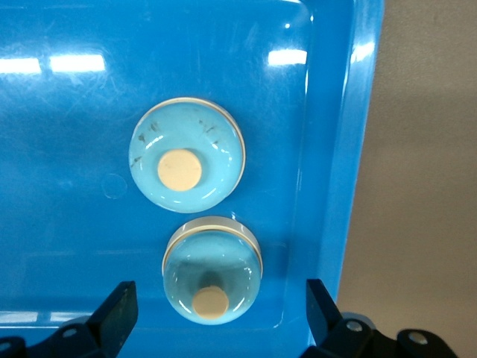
> How should I move — left/right, up/down — so the gripper aims at the light-blue bell at (212,272)?
left 0.4 centimeters and up 1.1 centimeters
> lateral offset of the tray at (358,112) from the gripper fingers?
right 6.8 centimeters
